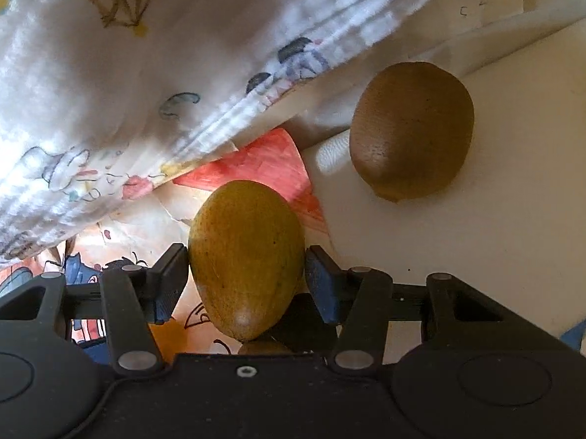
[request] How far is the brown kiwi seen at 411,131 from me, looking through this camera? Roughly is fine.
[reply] ~14 centimeters.
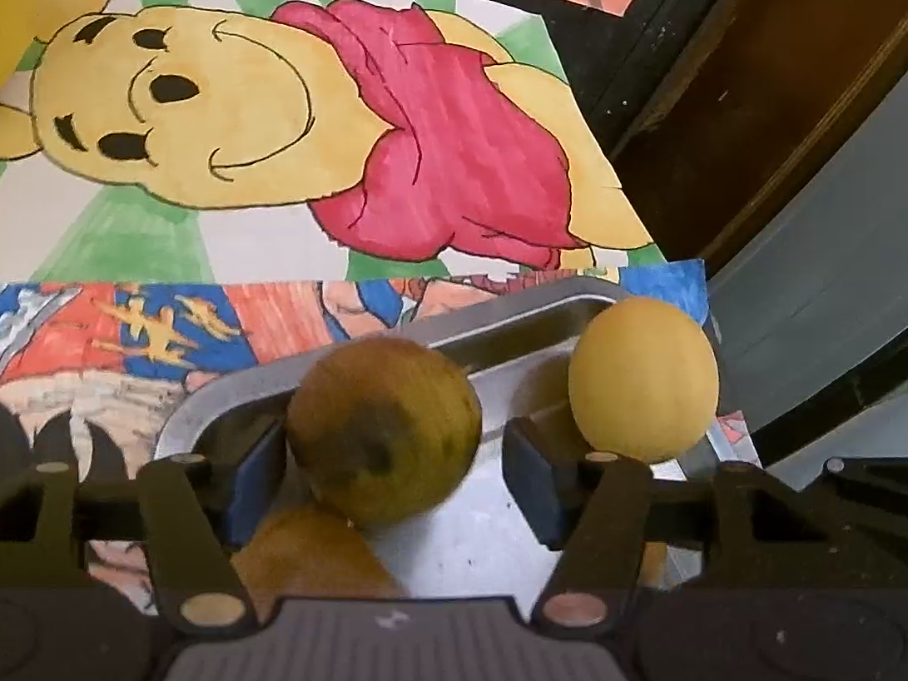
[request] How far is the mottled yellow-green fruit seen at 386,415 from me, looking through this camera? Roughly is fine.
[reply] ~13 centimeters.
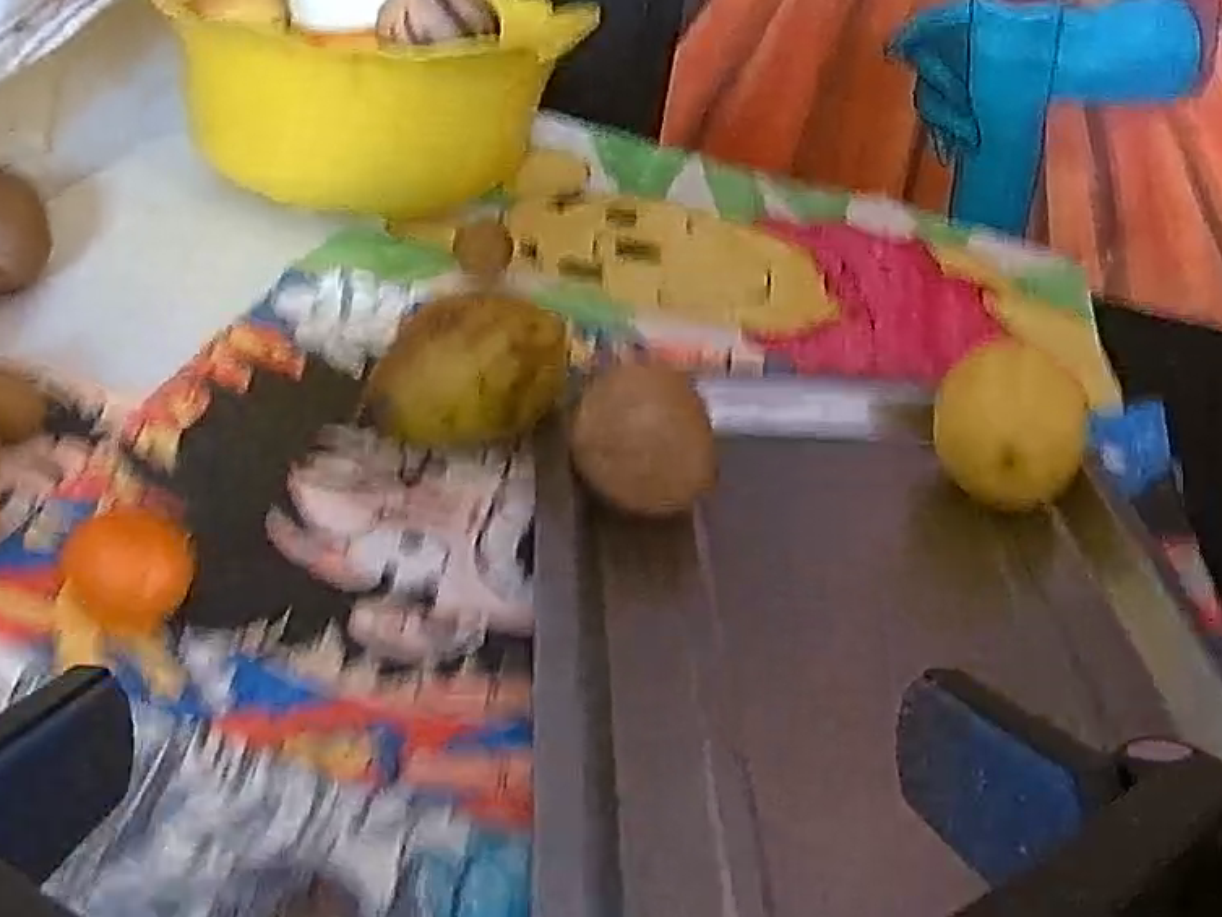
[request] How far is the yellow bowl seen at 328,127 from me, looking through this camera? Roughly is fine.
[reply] ~51 centimeters.
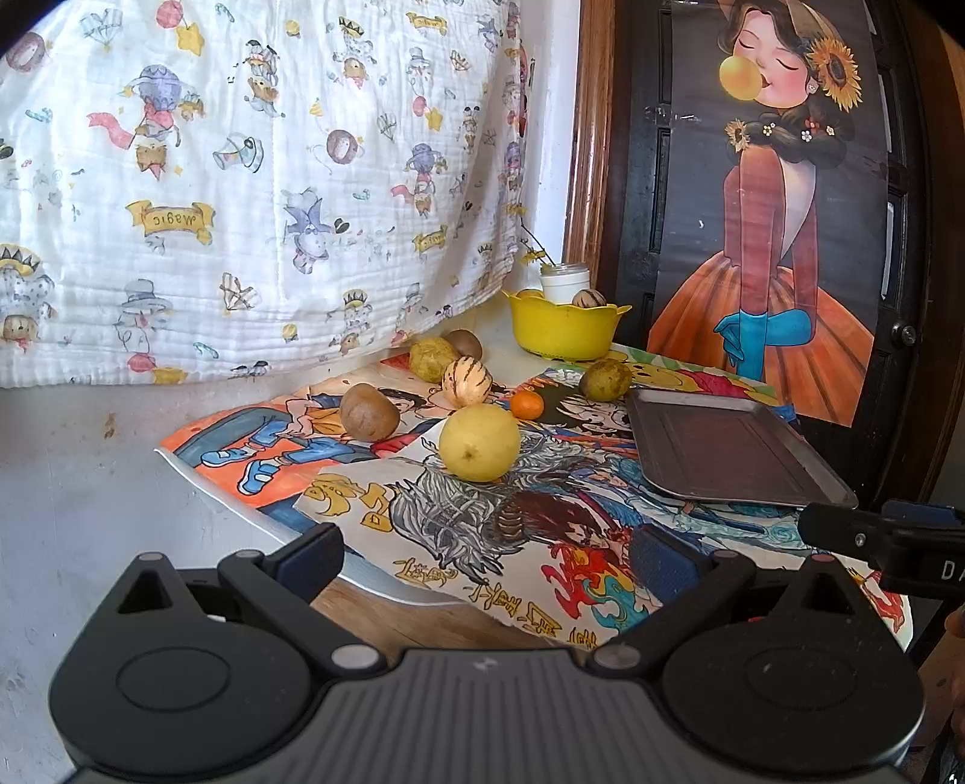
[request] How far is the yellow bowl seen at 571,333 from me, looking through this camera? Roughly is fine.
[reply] ~67 centimeters.
